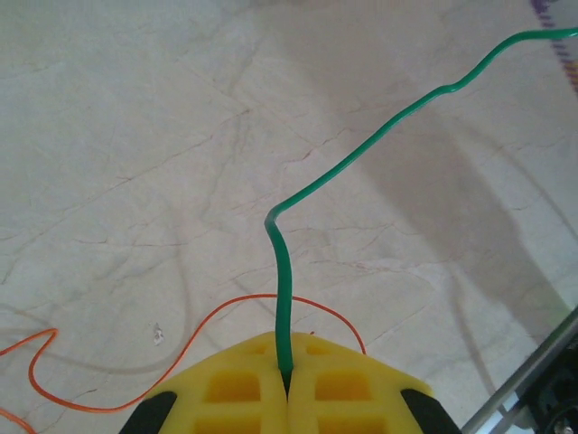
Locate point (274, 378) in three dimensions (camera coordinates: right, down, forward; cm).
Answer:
(-0.2, 3.1, 6.8)

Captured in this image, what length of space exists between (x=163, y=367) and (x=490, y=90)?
1.380 ft

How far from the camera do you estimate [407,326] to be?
26.7cm

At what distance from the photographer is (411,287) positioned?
0.277 m

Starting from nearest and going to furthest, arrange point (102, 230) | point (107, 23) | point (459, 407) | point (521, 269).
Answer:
point (102, 230), point (107, 23), point (459, 407), point (521, 269)

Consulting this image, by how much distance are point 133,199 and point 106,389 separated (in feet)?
0.336

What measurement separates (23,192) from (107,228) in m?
0.045

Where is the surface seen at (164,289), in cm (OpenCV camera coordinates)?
(-6.8, 4.1, 20.3)

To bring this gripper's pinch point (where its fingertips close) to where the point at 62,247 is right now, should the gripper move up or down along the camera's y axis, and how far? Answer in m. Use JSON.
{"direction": "up", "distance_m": 0.020}

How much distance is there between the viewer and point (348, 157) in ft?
0.905

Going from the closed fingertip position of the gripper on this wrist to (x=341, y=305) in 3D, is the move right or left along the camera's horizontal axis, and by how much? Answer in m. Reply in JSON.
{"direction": "right", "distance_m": 0.040}

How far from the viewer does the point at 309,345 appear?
0.081 m

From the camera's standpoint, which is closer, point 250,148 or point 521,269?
point 250,148

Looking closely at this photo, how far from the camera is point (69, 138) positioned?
0.660ft

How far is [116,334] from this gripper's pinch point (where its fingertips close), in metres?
0.133

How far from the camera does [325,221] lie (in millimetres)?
259

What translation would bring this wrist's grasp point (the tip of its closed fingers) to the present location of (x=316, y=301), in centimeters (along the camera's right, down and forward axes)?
(2.1, 2.1, 14.8)

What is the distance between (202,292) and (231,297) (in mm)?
18

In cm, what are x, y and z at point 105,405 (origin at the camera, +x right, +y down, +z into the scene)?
(-9.1, 9.5, 17.8)

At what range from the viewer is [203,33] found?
0.254 meters

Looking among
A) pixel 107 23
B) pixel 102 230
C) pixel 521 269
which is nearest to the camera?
pixel 102 230

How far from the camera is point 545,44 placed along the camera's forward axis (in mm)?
470

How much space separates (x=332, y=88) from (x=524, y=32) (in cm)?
34.3

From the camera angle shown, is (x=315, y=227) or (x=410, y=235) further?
(x=410, y=235)

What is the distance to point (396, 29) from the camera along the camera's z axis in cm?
34.8

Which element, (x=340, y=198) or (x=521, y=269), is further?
(x=521, y=269)

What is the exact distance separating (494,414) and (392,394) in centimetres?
29.6
